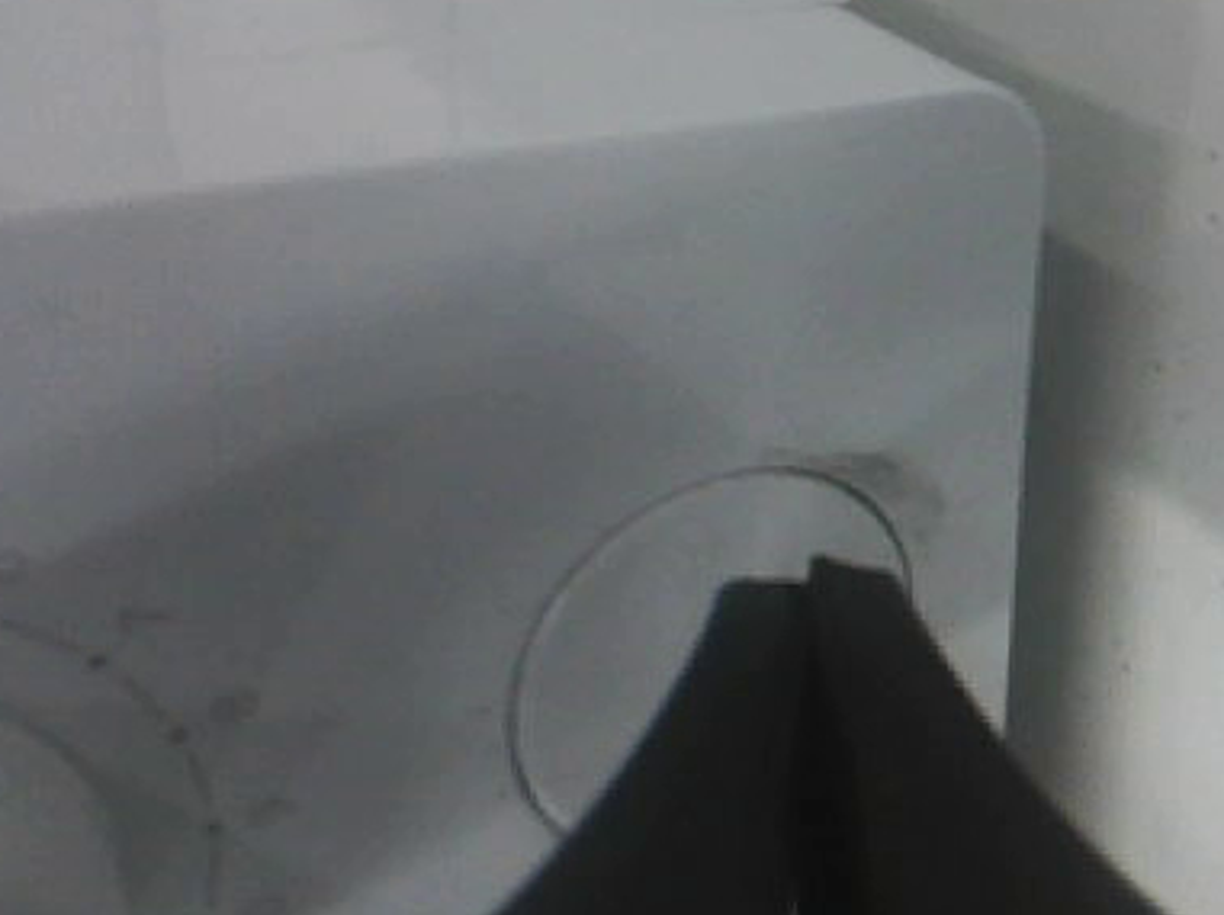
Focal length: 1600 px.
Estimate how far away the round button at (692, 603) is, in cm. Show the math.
Real size ≈ 3.3 cm
Edge pixels: (513, 737), (848, 488)
Size in the image = √((848 - 513)² + (737 - 488)²) = 417 px
Depth = focal length × real size / size in the image = 1600 × 3.3 / 417 = 12.7 cm
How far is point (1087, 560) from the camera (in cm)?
16.5
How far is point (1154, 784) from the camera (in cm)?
15.9
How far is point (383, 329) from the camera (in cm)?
11.1
